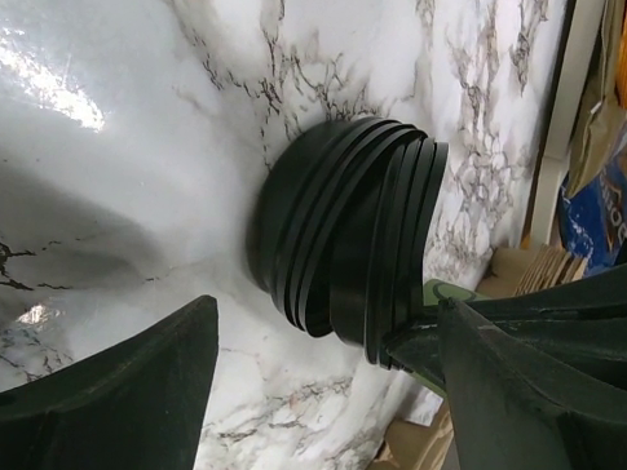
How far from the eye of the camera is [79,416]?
7.5cm

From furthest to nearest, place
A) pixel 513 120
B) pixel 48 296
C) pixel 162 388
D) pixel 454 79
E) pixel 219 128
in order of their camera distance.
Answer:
pixel 513 120, pixel 454 79, pixel 219 128, pixel 48 296, pixel 162 388

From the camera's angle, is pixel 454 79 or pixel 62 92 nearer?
pixel 62 92

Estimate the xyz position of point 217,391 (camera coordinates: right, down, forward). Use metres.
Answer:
(-0.040, 0.065, 0.212)

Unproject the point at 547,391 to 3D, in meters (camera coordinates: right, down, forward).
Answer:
(0.036, 0.024, 0.075)

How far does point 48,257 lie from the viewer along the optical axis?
0.424 ft

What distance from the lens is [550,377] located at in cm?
8.2

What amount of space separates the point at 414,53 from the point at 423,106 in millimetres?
35

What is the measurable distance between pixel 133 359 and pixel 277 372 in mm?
157

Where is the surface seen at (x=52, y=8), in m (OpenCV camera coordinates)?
(-0.054, -0.047, 0.109)

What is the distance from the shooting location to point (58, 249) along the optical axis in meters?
0.131

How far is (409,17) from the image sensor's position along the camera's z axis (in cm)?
21.9

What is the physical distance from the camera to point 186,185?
6.15 inches

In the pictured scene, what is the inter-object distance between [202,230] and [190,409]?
6.4 cm

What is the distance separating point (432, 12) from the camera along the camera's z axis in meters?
0.233

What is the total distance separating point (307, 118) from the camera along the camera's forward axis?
0.623 feet

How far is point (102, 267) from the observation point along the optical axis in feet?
0.471

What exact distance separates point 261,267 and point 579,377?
130mm

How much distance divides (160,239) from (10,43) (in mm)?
66

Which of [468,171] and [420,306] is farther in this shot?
[468,171]

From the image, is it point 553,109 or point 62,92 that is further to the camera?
point 553,109

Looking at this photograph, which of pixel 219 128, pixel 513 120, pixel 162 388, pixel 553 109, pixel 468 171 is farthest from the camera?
pixel 553 109

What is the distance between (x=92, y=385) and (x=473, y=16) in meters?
0.264
